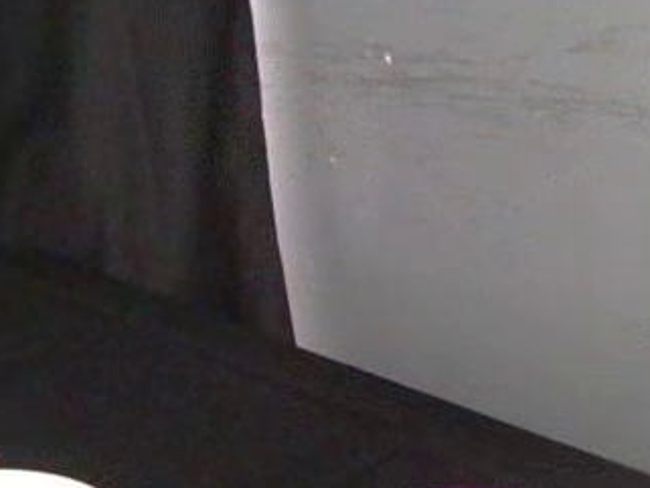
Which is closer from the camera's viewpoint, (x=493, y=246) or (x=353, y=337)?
(x=493, y=246)

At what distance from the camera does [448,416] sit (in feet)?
1.407

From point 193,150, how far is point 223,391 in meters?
0.456

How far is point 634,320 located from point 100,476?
0.472 m

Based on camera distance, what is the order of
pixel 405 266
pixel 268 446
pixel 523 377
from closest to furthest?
pixel 268 446, pixel 523 377, pixel 405 266

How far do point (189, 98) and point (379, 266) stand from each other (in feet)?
0.898

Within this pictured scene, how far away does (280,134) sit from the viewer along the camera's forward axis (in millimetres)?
964

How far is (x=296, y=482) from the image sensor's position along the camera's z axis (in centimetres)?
39.0

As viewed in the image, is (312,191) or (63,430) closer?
(63,430)

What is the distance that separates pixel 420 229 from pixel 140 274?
32.5 centimetres

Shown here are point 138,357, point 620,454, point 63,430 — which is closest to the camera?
point 63,430

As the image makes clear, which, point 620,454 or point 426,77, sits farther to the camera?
point 426,77

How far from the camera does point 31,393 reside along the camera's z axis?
512mm

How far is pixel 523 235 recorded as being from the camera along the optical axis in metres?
0.743

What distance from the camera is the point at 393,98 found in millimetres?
822

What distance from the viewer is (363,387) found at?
0.472 metres

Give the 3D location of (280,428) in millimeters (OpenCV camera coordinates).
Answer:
(-24, 102, 439)

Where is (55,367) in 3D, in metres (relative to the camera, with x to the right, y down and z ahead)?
(-0.177, 0.082, 0.544)

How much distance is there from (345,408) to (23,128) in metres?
0.550

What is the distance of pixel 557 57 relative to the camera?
0.679 metres

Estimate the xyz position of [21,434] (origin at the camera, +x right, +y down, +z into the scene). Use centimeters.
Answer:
(-17.1, 10.9, 46.6)

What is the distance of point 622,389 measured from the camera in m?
0.705

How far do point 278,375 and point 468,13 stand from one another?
41.1cm
